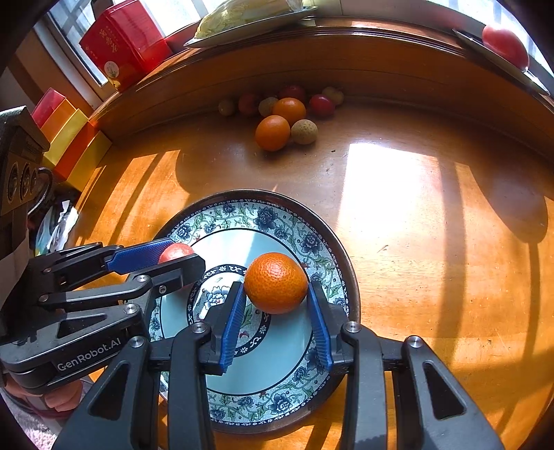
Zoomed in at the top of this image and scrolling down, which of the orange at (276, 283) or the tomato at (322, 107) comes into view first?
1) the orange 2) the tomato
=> 2
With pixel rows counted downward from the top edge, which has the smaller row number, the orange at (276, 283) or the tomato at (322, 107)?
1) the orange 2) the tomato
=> 2
